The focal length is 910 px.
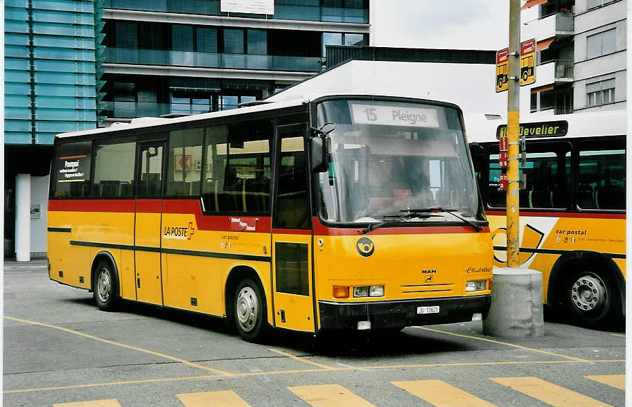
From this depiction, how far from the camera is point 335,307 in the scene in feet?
32.4

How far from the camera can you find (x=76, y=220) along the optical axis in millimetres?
16125

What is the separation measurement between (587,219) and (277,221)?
4861 mm

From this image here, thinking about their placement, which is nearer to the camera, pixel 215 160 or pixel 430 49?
pixel 215 160

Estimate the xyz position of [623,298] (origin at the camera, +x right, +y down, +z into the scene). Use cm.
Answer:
(421, 131, 1245)

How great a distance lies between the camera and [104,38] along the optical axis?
4853 centimetres

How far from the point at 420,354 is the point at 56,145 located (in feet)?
31.3

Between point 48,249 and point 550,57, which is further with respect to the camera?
point 550,57

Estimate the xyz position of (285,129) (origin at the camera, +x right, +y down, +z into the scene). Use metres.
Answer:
(-0.37, -0.90, 10.97)

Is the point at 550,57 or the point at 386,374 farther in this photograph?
the point at 550,57

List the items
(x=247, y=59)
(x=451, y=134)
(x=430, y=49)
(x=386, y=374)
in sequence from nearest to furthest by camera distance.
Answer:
(x=386, y=374) → (x=451, y=134) → (x=430, y=49) → (x=247, y=59)

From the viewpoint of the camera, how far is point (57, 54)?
98.0ft

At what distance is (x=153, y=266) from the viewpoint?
45.2 ft

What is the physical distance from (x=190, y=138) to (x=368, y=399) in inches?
245

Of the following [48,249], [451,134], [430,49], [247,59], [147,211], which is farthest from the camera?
[247,59]

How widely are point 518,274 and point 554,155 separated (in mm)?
2701

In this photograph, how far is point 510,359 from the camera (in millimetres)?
10211

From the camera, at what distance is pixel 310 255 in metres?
10.2

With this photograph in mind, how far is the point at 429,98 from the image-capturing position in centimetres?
1109

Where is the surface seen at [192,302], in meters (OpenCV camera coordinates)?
(-1.73, 1.39, 12.78)

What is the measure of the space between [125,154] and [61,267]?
3186mm

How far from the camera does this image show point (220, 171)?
12227 millimetres

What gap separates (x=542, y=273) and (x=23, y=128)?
20.8 m
